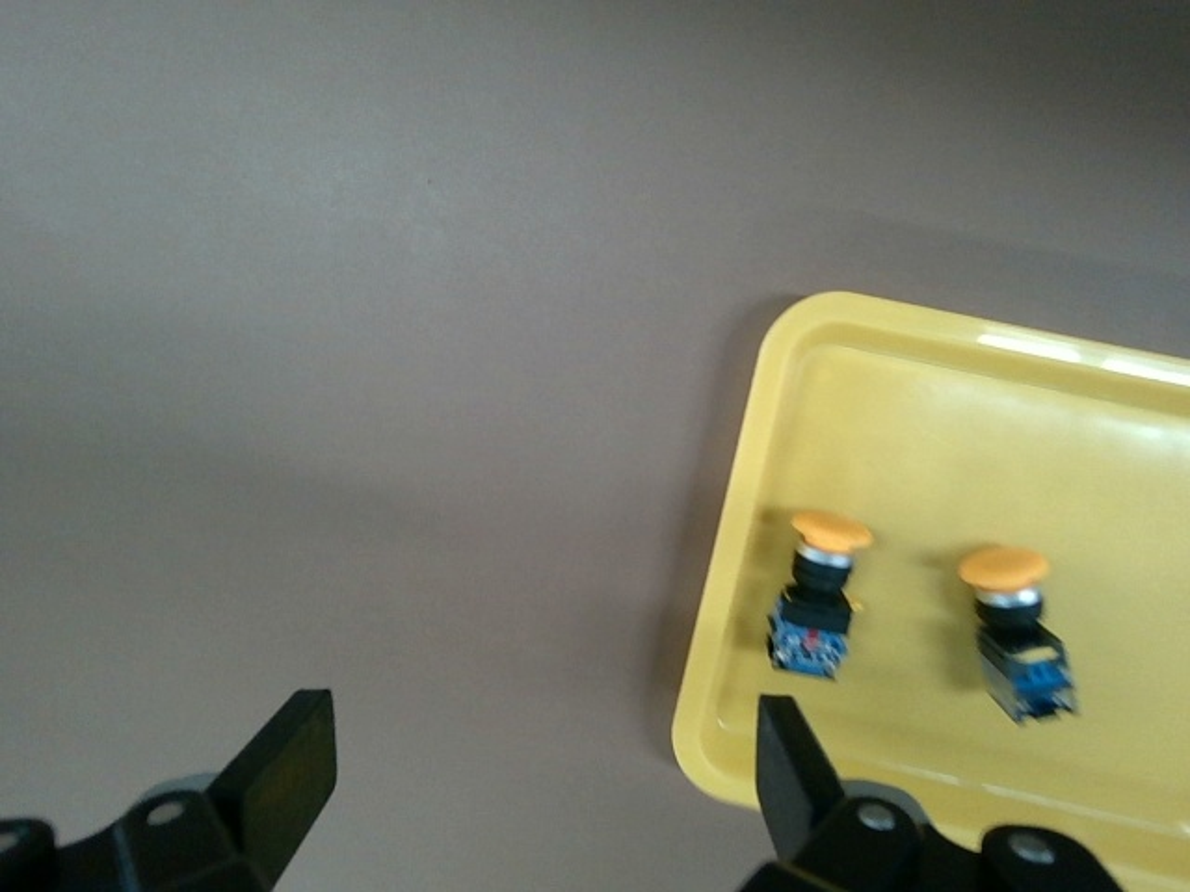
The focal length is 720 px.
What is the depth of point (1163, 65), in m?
0.333
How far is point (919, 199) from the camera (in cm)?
34.9
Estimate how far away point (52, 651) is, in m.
0.422
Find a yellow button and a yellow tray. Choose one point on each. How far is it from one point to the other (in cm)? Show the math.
Yellow button: pixel (837, 534), depth ≈ 35.3 cm
Yellow tray: pixel (960, 435), depth ≈ 36.4 cm
Gap in the image plane ≈ 8.2 cm
Depth gap = 36.4 - 35.3 = 1.1 cm
Total distance = sqrt(gap in the image plane^2 + depth gap^2) = sqrt(8.2^2 + 1.1^2) = 8.3 cm
